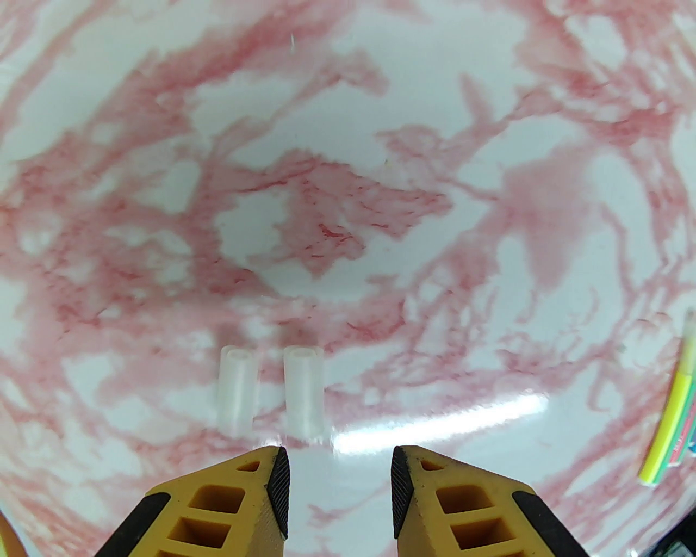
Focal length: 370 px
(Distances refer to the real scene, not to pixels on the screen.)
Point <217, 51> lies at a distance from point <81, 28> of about nine centimetres.
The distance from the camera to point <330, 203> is fourteen centimetres.
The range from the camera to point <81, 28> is eleven centimetres.
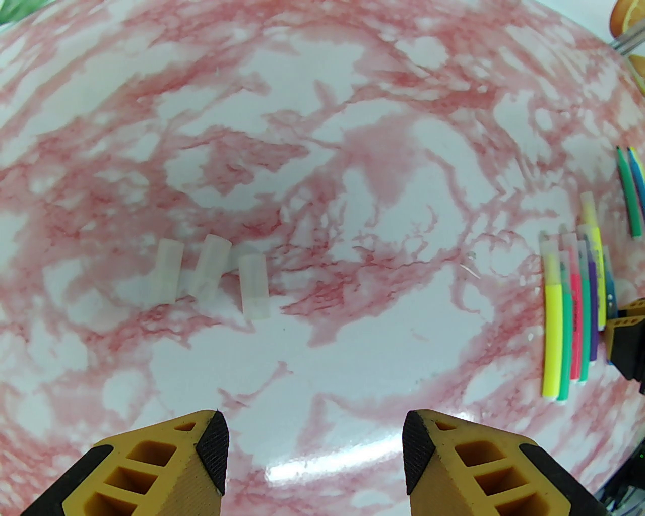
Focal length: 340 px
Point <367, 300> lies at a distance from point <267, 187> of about nine centimetres.
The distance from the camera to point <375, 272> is twenty-one centimetres.
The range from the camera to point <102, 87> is nineteen centimetres.
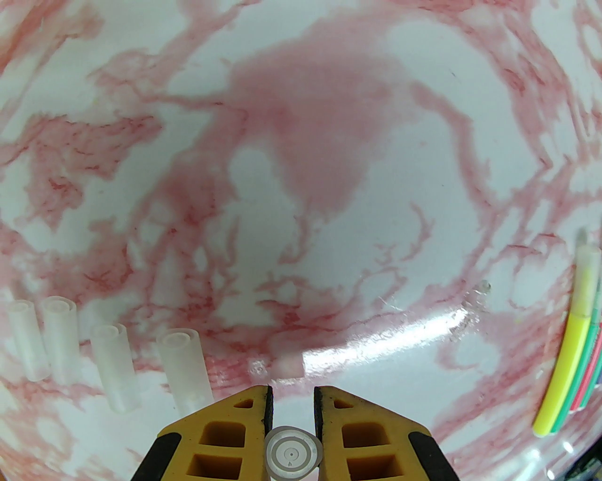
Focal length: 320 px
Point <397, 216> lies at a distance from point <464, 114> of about five centimetres.
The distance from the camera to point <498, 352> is twelve centimetres.
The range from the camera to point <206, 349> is eleven centimetres.
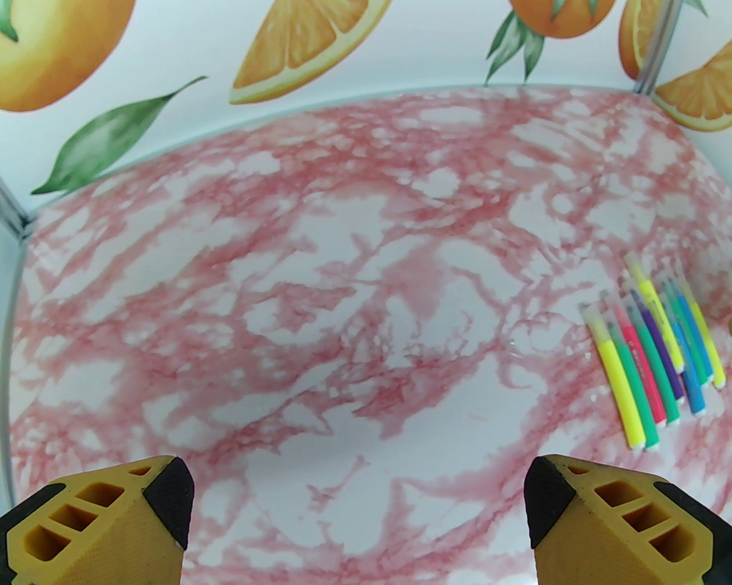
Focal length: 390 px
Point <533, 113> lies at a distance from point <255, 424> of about fifty centimetres.
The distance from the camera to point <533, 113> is forty-four centimetres.
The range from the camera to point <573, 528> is six centimetres.
